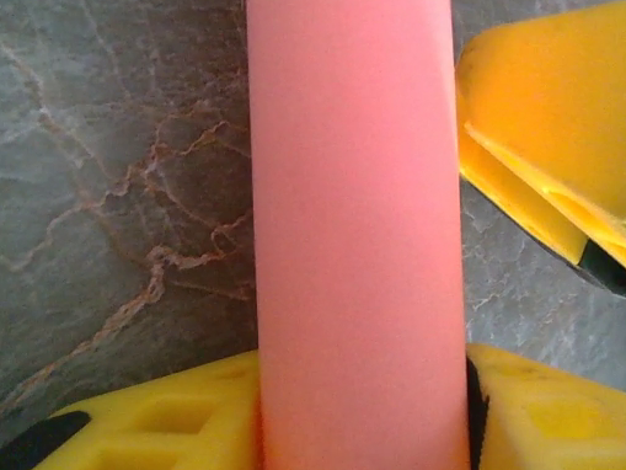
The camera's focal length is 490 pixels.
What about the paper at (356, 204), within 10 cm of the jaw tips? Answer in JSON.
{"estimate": true}

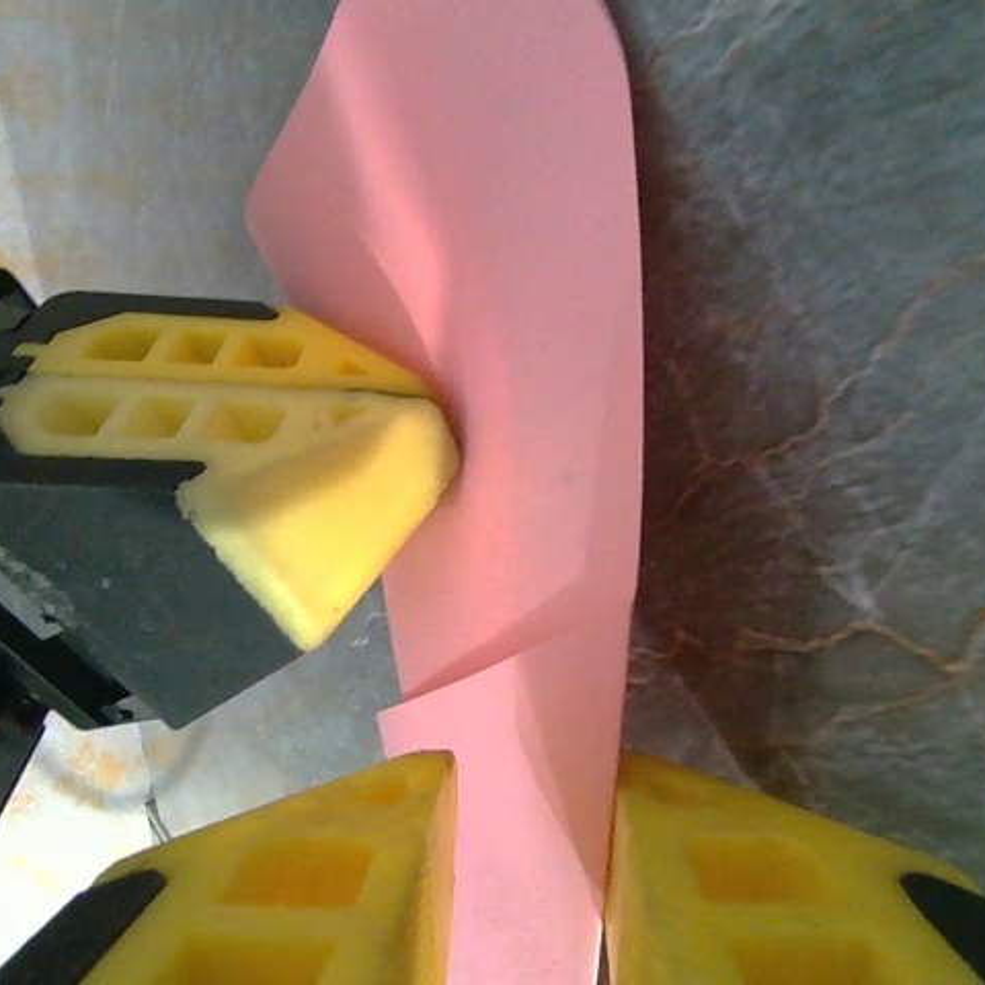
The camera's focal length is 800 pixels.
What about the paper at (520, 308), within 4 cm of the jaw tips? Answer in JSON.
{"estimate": false}

